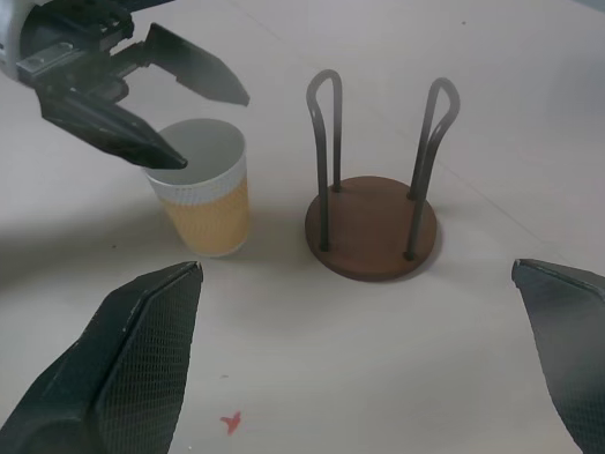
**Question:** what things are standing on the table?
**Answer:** a paper cup and a round brown stand with two dark loops

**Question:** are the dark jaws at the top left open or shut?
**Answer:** open

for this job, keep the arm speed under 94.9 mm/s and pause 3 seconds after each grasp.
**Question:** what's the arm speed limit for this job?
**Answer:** the arm speed should stay under 94.9 mm/s.

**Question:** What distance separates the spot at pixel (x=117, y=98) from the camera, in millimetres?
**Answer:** 273

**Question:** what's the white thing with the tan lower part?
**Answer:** it looks like a paper cup.

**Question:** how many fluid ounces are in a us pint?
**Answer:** 16 fluid ounces

